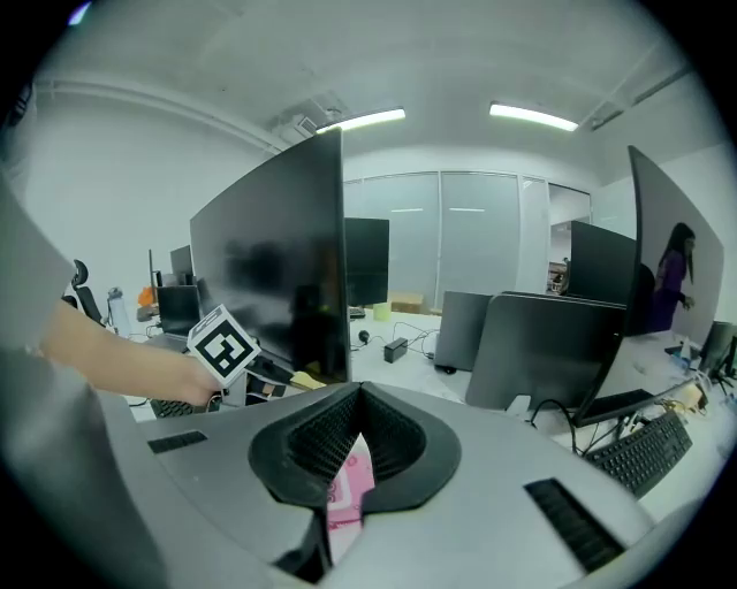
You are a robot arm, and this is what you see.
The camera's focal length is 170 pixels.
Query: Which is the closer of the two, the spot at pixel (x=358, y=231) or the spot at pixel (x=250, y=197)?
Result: spot at pixel (x=250, y=197)
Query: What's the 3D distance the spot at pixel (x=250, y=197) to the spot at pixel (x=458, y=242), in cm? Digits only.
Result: 259.8
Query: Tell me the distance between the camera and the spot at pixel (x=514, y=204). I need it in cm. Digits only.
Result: 185.9
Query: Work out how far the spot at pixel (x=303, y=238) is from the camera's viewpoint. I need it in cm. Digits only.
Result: 21.7
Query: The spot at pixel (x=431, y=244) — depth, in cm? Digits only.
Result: 241.1
